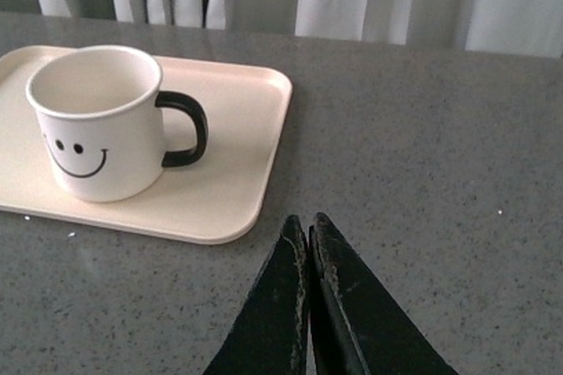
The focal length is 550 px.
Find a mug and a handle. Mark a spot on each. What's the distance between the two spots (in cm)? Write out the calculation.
Mug: pixel (98, 99), depth: about 44.1 cm
Handle: pixel (169, 99), depth: about 39.2 cm
Gap in the image plane: about 6.5 cm
Depth gap = 44.1 - 39.2 = 4.9 cm
Straight-line distance = sqrt(gap in the image plane^2 + depth gap^2) = sqrt(6.5^2 + 4.9^2) = 8.1 cm
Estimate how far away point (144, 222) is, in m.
0.395
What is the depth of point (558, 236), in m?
0.389
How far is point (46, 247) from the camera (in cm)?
38.0
